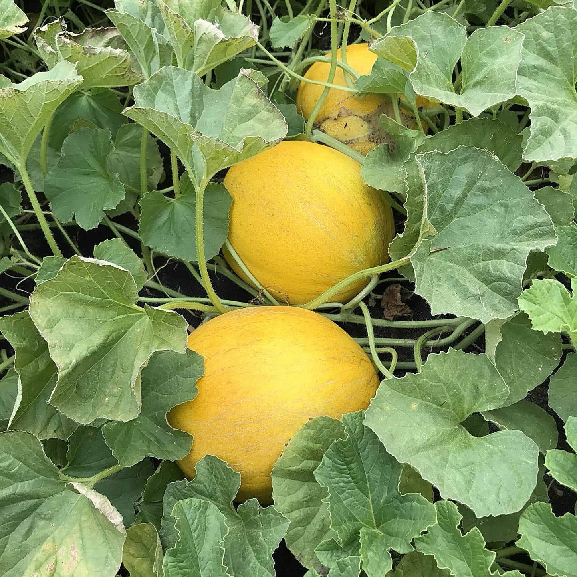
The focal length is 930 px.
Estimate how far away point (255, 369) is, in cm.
89.9
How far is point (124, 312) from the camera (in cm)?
85.5
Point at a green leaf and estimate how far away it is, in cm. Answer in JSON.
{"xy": [476, 234], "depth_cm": 87.2}
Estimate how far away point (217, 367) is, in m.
0.912
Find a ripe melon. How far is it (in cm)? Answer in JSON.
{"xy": [268, 387], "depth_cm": 89.2}
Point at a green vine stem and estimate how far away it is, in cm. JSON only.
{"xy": [38, 209], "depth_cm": 93.7}
